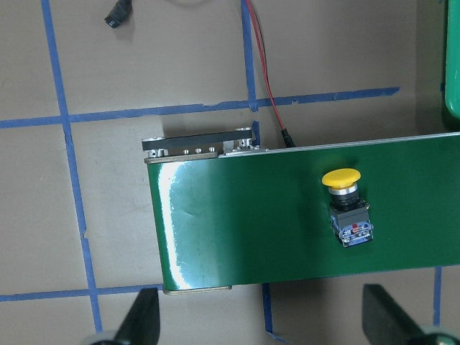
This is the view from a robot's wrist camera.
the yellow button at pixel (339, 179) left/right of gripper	right
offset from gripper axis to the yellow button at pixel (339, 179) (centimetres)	right by 9.7, then up by 3.1
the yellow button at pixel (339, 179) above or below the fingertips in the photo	above
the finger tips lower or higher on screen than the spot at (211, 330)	higher
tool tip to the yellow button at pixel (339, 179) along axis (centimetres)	18.9
